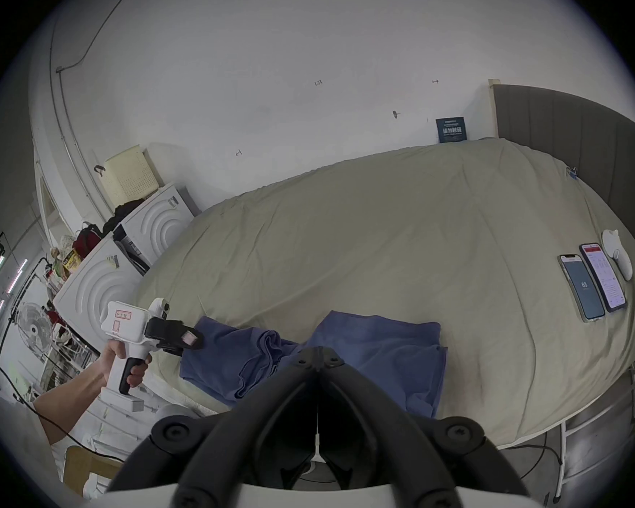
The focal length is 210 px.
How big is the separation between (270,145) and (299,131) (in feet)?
0.667

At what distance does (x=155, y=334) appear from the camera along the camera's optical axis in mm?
250

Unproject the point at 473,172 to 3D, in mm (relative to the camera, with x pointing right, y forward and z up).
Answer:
(492, 495, 265)

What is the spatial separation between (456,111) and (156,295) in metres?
1.702

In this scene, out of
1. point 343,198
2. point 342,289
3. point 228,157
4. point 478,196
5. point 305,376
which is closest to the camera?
point 305,376

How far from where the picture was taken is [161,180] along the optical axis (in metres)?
1.428

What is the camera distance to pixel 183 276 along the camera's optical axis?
2.157 ft

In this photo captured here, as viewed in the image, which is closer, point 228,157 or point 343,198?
point 343,198

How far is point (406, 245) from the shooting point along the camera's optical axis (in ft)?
1.258

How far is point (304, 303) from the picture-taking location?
1.200 feet

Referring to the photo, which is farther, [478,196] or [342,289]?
[478,196]

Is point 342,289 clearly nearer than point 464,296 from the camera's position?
No

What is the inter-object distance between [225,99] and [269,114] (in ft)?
1.078

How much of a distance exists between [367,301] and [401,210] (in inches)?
10.72

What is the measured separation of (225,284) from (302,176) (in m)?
0.735

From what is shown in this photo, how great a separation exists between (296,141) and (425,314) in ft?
3.825

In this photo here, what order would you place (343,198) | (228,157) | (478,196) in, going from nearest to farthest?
(478,196)
(343,198)
(228,157)

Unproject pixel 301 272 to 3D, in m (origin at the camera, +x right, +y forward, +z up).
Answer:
(-0.035, 0.433, -0.040)

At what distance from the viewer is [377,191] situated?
59.9cm

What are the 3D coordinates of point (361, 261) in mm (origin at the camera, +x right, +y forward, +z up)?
(86, 394, -15)

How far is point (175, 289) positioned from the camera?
60.9 centimetres

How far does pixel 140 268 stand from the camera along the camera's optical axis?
99.7 cm

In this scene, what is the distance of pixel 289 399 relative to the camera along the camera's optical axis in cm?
6.3
